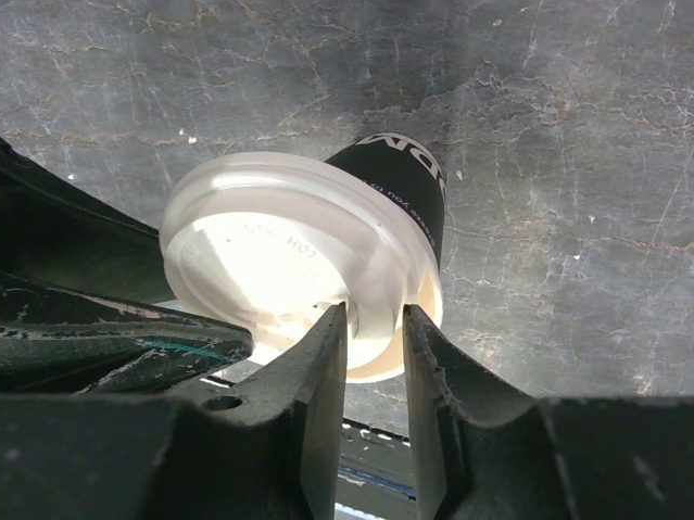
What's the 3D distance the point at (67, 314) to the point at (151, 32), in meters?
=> approx. 0.203 meters
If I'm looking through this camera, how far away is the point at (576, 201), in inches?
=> approx. 9.3 inches
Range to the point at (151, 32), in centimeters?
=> approx. 26.4 centimeters
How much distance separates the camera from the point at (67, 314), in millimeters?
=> approx. 121 millimeters
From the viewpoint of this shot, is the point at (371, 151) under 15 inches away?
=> yep
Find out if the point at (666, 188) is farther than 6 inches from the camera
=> yep
